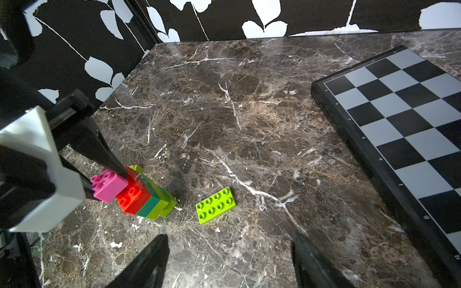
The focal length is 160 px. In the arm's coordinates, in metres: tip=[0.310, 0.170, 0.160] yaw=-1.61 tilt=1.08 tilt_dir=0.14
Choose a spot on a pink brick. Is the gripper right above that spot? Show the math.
Pink brick: at (109, 187)
Where the gripper would land: (265, 254)
Gap right in the image ≈ -0.164 m
Gap up in the image ≈ 0.061 m
Image right, in the arm's axes = (cos(yaw), sin(yaw)) = (cos(-1.61), sin(-1.61)) = (-0.039, -0.999)
Image up, in the arm's axes = (-sin(yaw), cos(yaw)) = (0.999, -0.039)
Move = gap right · image right + gap up · image up = -0.164 · (-0.039, -0.999) + 0.061 · (0.999, -0.039) = (0.067, 0.161) m
New position = tip + move = (0.310, 0.170) + (0.067, 0.161) = (0.377, 0.331) m
Length of the move = √(0.067² + 0.161²) = 0.174 m
Lined up (within 0.02 m)? 0.174 ≥ 0.02, so no
